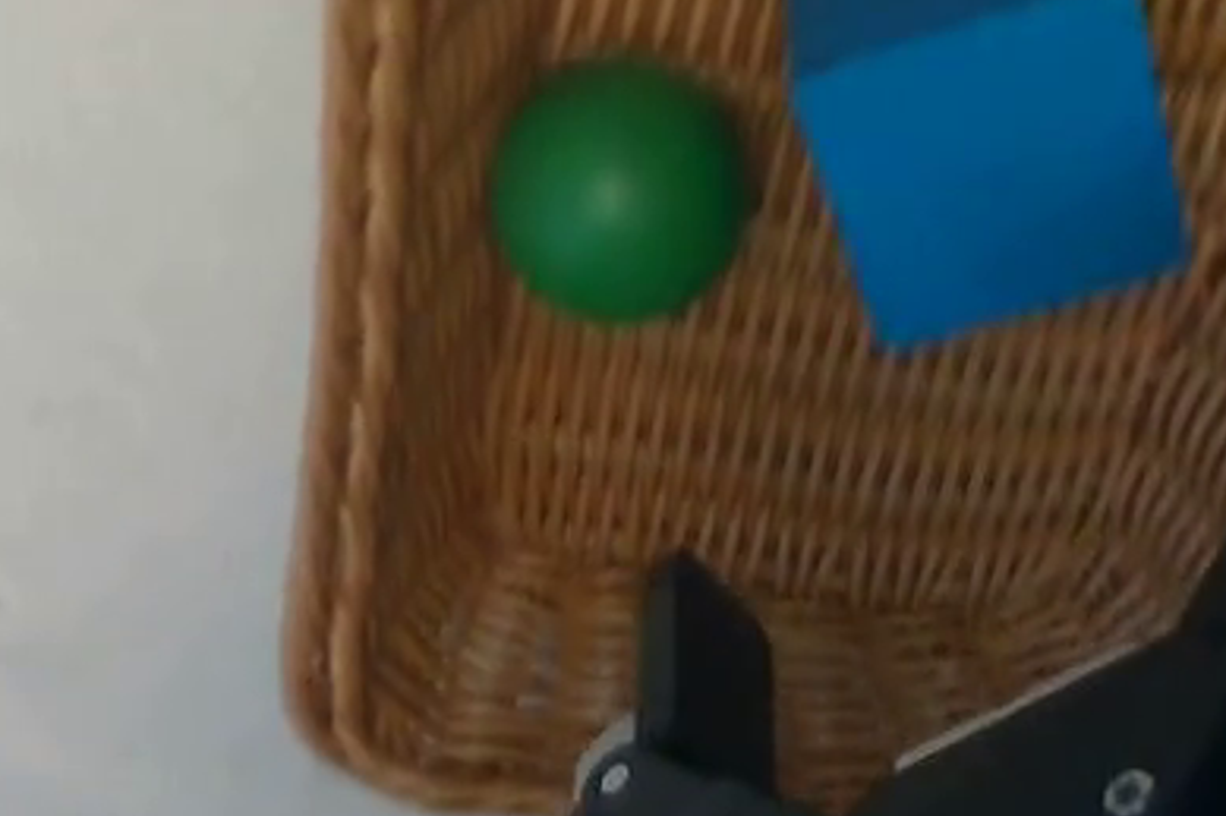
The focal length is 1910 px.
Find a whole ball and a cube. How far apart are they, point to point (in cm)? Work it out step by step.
Whole ball: pixel (622, 184), depth ≈ 30.4 cm
Cube: pixel (981, 114), depth ≈ 27.4 cm
Difference across the image ≈ 5.4 cm
Depth difference = 30.4 - 27.4 = 3.0 cm
Straight-line distance = √(difference across the image² + depth difference²) = √(5.4² + 3.0²) = 6.2 cm
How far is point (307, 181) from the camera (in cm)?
36.1
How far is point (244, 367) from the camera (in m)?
0.39
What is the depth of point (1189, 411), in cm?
37.2
